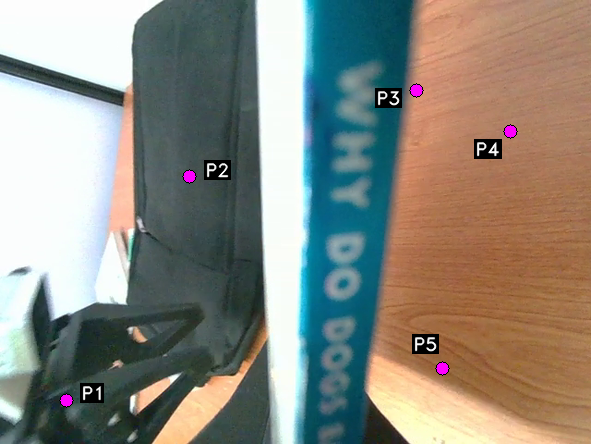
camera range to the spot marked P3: 9.7 in
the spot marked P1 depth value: 7.7 in
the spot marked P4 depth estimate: 7.7 in
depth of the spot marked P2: 15.0 in
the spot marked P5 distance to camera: 8.3 in
